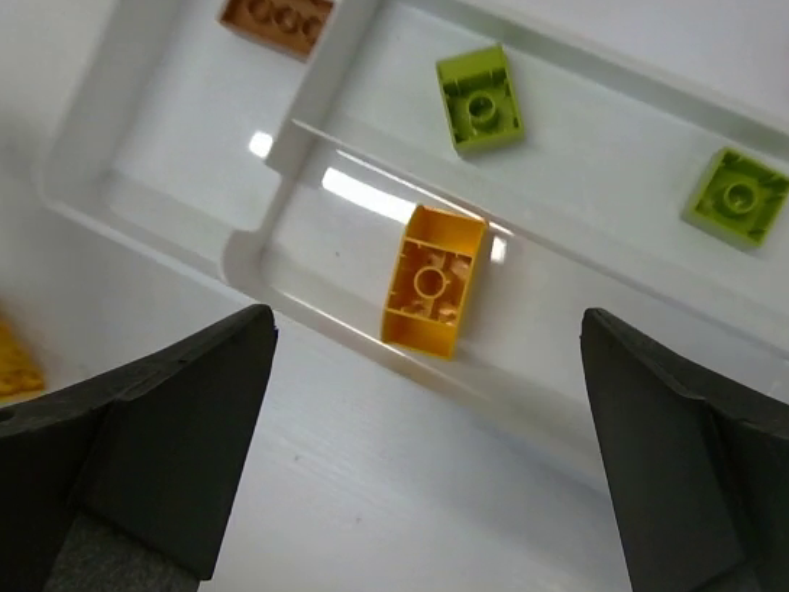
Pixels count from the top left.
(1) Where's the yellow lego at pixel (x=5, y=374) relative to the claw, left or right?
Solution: Confirmed: left.
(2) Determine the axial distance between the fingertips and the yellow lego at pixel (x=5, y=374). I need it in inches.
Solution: Close to 2.0 inches.
